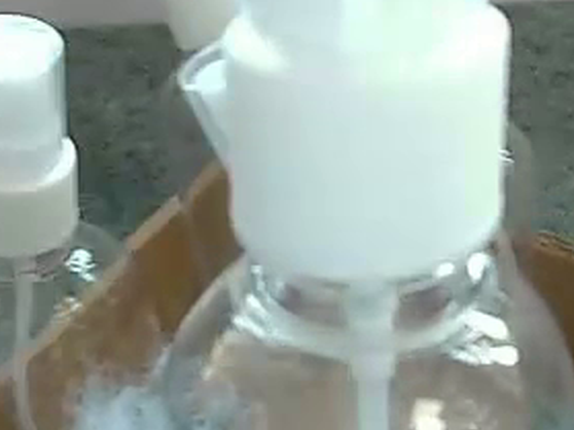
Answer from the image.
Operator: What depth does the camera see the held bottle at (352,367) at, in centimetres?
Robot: I'd say 7.4 centimetres.
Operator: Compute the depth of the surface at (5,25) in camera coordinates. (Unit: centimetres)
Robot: It's 16.1 centimetres away.
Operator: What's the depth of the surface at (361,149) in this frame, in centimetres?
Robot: Approximately 6.6 centimetres.
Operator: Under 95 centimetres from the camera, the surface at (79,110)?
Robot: yes
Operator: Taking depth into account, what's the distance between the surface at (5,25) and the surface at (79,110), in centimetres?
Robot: roughly 23.5 centimetres
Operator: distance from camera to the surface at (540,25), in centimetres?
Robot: Depth: 38.5 centimetres.
